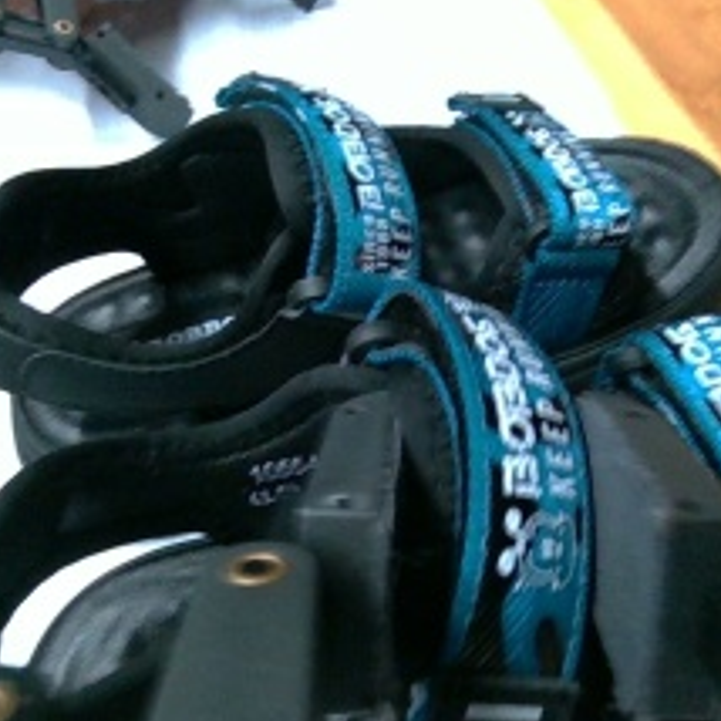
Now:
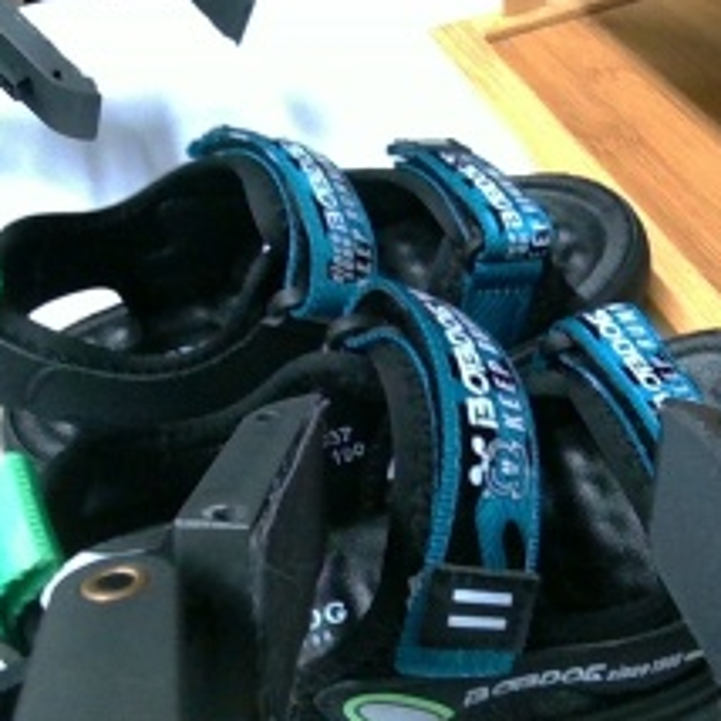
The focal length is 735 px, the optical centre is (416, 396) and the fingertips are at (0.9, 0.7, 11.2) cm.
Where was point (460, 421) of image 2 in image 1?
[492, 490]
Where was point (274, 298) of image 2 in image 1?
[294, 287]
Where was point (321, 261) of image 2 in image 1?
[349, 247]
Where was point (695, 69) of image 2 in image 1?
out of view
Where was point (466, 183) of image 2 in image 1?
[534, 152]
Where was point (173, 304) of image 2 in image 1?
[198, 271]
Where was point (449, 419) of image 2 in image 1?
[479, 486]
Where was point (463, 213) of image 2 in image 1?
[527, 189]
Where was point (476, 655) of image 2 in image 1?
out of view
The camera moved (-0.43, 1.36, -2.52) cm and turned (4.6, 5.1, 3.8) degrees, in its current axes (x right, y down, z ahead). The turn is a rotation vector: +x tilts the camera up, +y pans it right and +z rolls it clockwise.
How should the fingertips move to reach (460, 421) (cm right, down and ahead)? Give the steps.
Match in image 1: (492, 490)
Lens distortion: small
With the camera's turn undone = (492, 490) rotated by (-4.6, -5.1, -3.8) degrees = (435, 547)
Parallax in y = 547 − 421 = 126 px
Pixels from centre = 547 − 396 = 151 px
Depth = (focal length × move down − pixels from centre × move ahead) ÷ parallax = (735 × 1.36 − 151 × (-2.52)) ÷ 126 = (999.6 − (-380.52)) ÷ 126 = 1380.12 ÷ 126 = 11.0 cm
Right of the camera = (x − centre x) × depth ÷ focal length = (460 − 416) × 11.0 ÷ 735 = 0.7 cm
Down from the camera = (y − centre y) × depth ÷ focal length = (421 − 396) × 11.0 ÷ 735 = 0.4 cm
Offset = (right, down, depth) − fingertips = (0.7, 0.4, 11.0) − (0.9, 0.7, 11.2) = (-0.2, -0.3, -0.2) cm
Is that point where the fingertips would close? yes
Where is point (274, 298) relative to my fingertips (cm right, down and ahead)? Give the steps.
Match in image 1: (294, 287)
Lens distortion: small
With the camera's turn undone = (294, 287) rotated by (-4.6, -5.1, -3.8) degrees = (222, 356)
Parallax in y = 356 − 298 = 58 px
Pixels from centre = 356 − 396 = -40 px
Depth = (focal length × move down − pixels from centre × move ahead) ÷ parallax = (735 × 1.36 − (-40) × (-2.52)) ÷ 58 = (999.6 − 100.8) ÷ 58 = 898.8 ÷ 58 = 15.5 cm
Right of the camera = (x − centre x) × depth ÷ focal length = (274 − 416) × 15.5 ÷ 735 = -3.0 cm
Down from the camera = (y − centre y) × depth ÷ focal length = (298 − 396) × 15.5 ÷ 735 = -2.1 cm
Offset = (right, down, depth) − fingertips = (-3.0, -2.1, 15.5) − (0.9, 0.7, 11.2) = (-3.9, -2.8, 4.3) cm
Is that point where the fingertips would close? no
